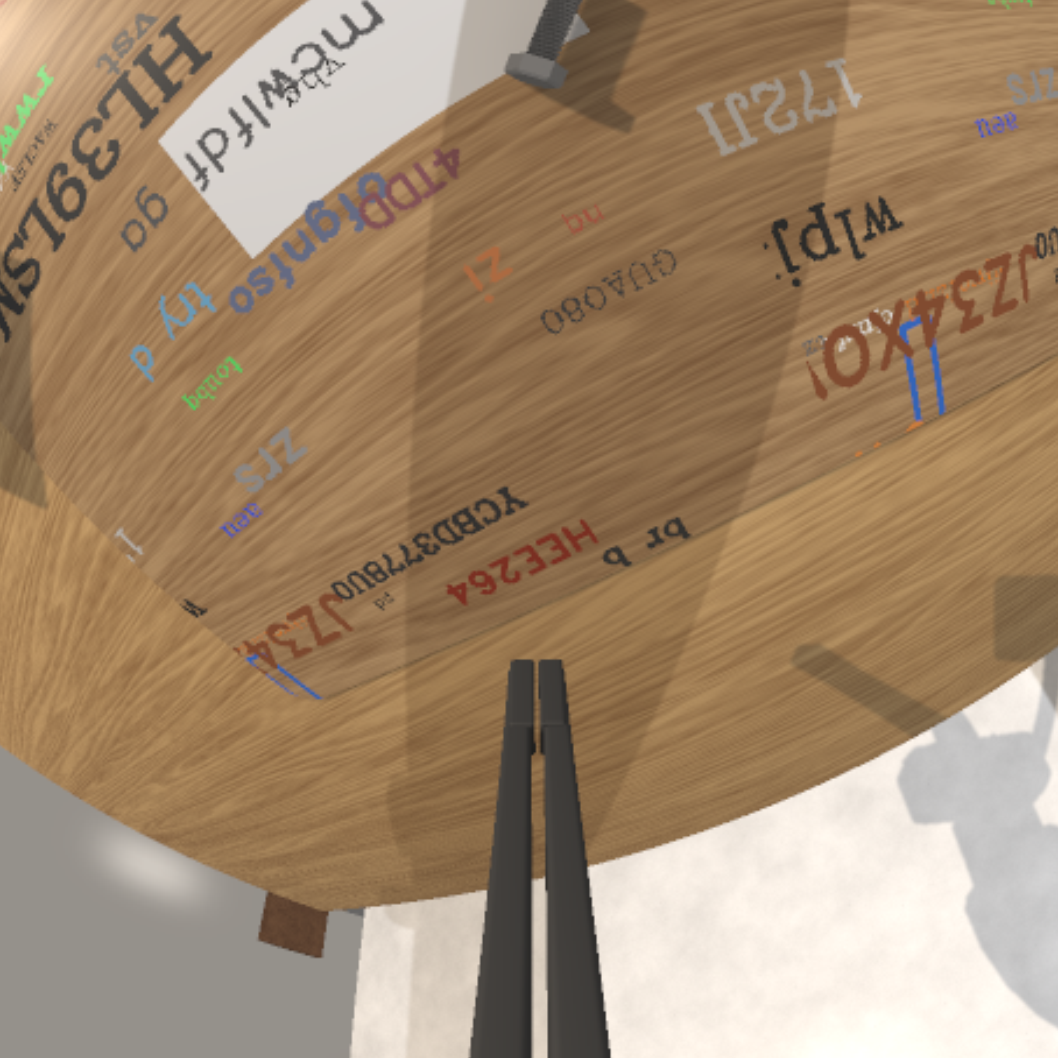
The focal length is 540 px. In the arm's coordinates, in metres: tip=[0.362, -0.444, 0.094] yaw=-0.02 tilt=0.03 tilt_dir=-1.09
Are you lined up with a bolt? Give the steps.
Bolt: pixel (546, 45)
Where the gripper would land: (531, 502)
Offset right in the image ≈ 0.006 m
Offset up in the image ≈ 0.136 m
Image right, in the arm's axes = (cos(yaw), sin(yaw)) = (cos(-0.02), sin(-0.02)) = (1.000, -0.020)
Image up, in the arm's axes = (-sin(yaw), cos(yaw)) = (0.020, 1.000)
Move = offset right × image right + offset up × image up = 0.006 × (1.000, -0.020) + 0.136 × (0.020, 1.000) = (0.009, 0.136) m
Target = tip + move = (0.362, -0.444) + (0.009, 0.136) = (0.371, -0.308) m
Distance to move = √(0.009² + 0.136²) = 0.136 m
Lined up (within 0.02 m)? 0.136 ≥ 0.02, so no
